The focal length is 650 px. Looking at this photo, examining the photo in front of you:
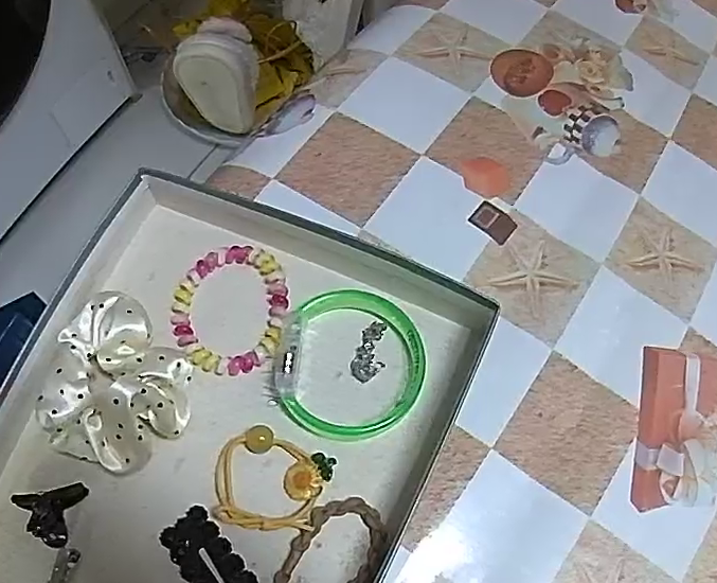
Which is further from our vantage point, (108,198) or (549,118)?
(108,198)

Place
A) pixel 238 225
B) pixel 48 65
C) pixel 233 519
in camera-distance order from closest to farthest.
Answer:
pixel 233 519
pixel 238 225
pixel 48 65

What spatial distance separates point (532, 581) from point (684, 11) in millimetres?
494

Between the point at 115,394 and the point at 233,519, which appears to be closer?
the point at 115,394

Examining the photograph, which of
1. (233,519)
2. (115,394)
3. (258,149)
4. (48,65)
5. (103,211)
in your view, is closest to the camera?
(115,394)

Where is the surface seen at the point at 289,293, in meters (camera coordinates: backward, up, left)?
(-0.353, -0.001, 0.037)

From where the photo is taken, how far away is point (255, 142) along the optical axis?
415mm

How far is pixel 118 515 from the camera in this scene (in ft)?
0.978

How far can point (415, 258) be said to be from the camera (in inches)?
14.52

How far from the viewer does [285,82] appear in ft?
3.640

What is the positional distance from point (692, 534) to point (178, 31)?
1193mm

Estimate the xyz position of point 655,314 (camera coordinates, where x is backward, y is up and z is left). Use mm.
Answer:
(-357, -6, -174)

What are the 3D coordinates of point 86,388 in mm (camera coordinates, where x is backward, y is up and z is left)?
(-290, -43, 130)

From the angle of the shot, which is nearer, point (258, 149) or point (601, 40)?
point (258, 149)

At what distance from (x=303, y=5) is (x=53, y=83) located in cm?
41.5

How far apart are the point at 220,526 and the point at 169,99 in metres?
1.011

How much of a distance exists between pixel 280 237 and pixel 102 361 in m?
0.116

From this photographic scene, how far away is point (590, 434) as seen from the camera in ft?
1.066

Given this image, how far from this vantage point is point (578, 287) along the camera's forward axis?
36.3 cm

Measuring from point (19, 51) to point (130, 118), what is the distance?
1.089 ft

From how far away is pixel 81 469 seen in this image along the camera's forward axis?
0.309m

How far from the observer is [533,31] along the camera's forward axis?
0.460m

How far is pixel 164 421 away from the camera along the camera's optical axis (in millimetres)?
295
